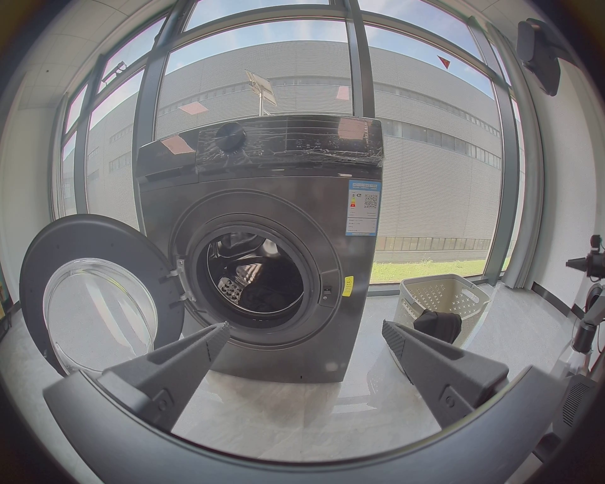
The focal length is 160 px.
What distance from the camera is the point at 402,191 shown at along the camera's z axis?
2.818ft

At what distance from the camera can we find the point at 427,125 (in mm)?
707

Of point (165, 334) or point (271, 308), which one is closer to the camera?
point (165, 334)

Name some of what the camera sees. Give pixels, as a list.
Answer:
- washing machine (265, 253)

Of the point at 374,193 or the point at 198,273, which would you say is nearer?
the point at 374,193

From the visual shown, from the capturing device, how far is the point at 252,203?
317 millimetres

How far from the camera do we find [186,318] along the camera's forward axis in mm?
422

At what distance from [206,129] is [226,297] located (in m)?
0.47

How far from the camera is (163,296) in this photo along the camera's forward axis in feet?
1.05

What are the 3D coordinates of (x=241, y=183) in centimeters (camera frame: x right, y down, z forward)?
(-11.9, -11.3, 30.1)

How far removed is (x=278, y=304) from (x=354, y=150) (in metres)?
0.51

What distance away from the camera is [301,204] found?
0.31m

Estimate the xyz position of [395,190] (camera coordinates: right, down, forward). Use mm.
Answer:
(546, -302, 859)

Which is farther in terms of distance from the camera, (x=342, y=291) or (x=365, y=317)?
(x=365, y=317)

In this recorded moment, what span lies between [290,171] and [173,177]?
10.65 inches

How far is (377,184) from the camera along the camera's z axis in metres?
0.29

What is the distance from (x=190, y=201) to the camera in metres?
0.32

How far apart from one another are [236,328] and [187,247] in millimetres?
267
